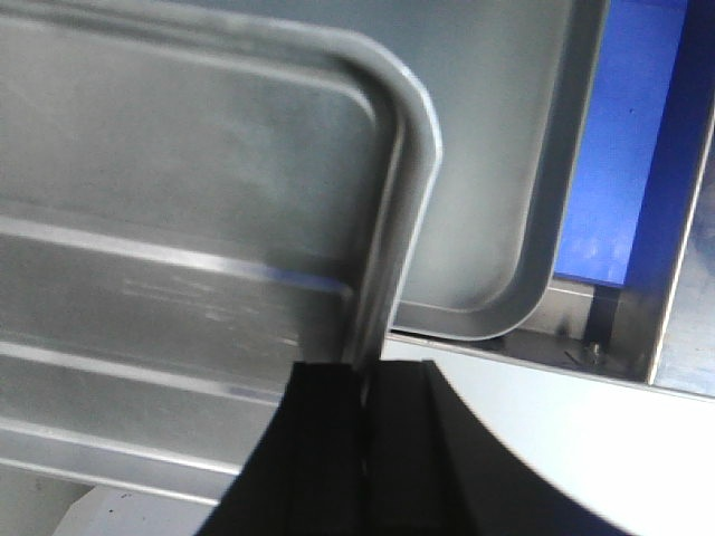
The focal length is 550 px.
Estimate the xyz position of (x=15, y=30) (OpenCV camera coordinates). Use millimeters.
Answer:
(-73, -47, 119)

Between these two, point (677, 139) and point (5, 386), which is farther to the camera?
point (677, 139)

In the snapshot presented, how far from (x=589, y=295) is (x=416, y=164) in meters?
0.186

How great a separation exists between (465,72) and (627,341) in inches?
5.56

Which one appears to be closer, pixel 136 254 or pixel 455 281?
pixel 136 254

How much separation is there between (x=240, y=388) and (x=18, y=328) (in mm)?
61

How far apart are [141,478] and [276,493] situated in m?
0.109

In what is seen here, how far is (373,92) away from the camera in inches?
4.37

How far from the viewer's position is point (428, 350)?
0.249 metres

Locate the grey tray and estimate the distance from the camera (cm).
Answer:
[504, 202], 24.6 cm

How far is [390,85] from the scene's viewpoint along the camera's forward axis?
10.6 centimetres

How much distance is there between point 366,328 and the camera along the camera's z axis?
0.389 feet

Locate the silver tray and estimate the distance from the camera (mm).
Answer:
[189, 168], 127 mm

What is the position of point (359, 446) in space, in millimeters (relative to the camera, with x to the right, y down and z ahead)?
(0, 30, 85)

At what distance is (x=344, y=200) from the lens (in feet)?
0.408

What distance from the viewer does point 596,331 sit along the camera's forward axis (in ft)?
0.871

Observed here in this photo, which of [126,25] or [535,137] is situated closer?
[126,25]

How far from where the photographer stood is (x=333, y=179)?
122 mm

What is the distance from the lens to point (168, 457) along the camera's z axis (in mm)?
158
